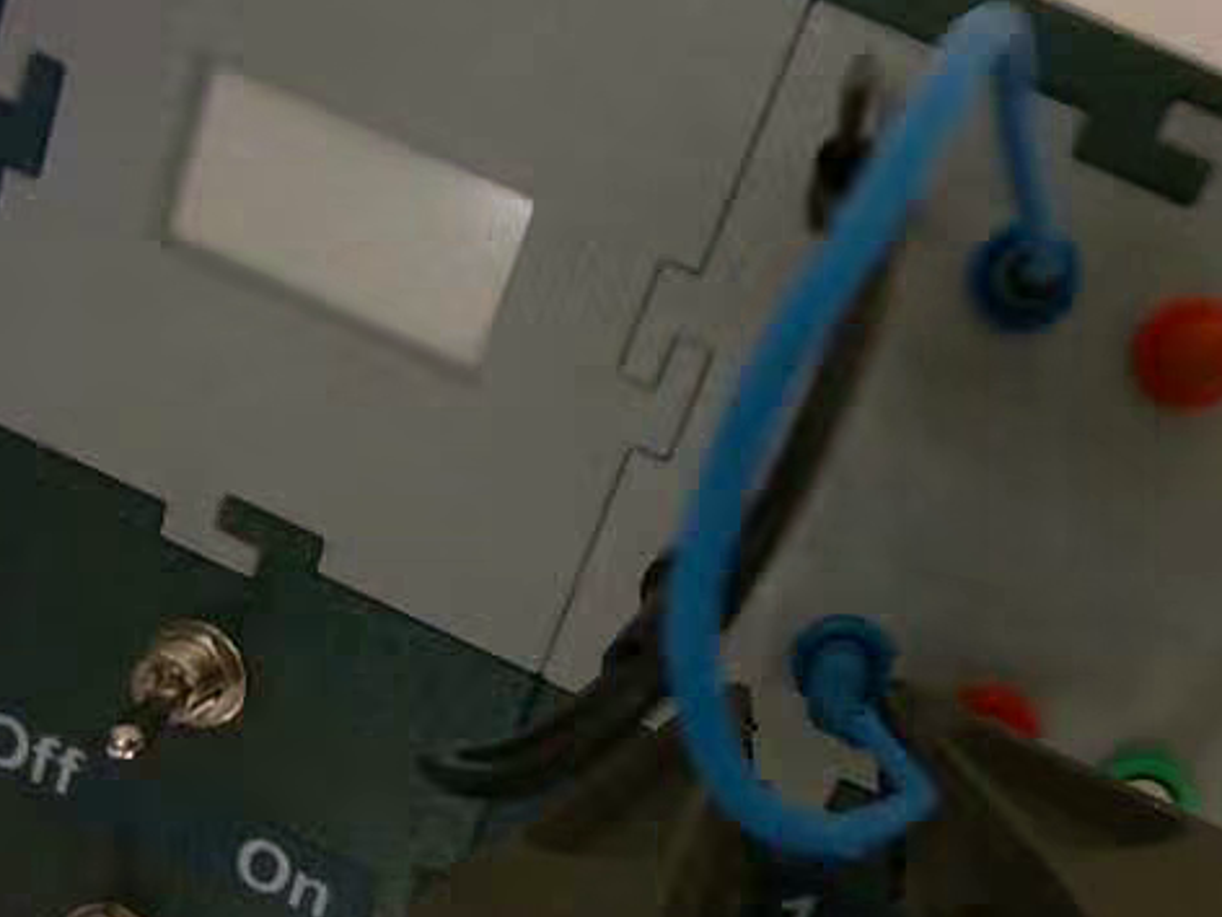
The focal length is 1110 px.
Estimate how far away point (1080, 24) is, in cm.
13.4
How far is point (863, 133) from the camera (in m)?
0.138
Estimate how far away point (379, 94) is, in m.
0.148
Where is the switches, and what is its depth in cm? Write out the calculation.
Pixel: (192, 679)
Opposite edges: (150, 640), (182, 725)
Size in pixels = √((182 - 150)² + (725 - 640)²) = 91 px
Physical size ≈ 1.4 cm
Depth = focal length · physical size / size in pixels = 1110 · 1.4 / 91 = 17.1 cm
